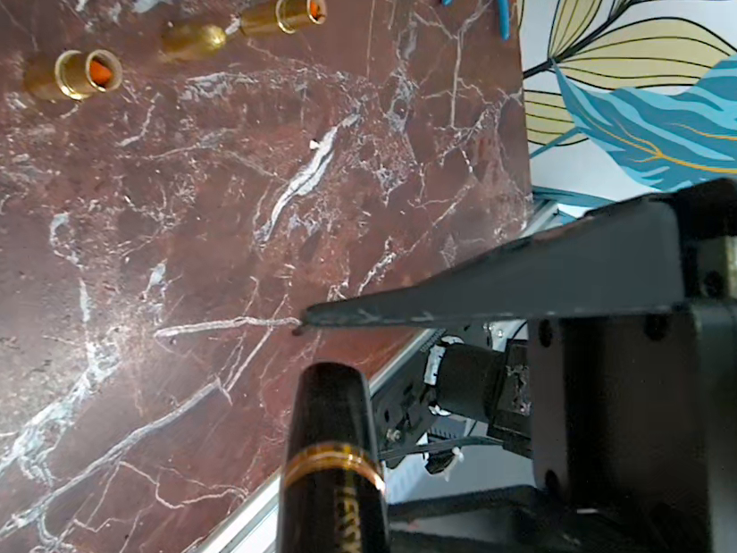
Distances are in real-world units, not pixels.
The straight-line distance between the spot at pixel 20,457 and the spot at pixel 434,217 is 39.0 cm.
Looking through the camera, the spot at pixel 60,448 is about 30.8 cm away.
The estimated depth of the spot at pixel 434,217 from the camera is 57.1 cm.
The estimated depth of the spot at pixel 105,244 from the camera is 31.4 cm.
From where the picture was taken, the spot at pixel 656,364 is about 14.3 cm away.
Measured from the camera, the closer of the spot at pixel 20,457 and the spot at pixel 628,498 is the spot at pixel 628,498.
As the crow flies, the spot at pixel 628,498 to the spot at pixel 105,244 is 26.9 cm.
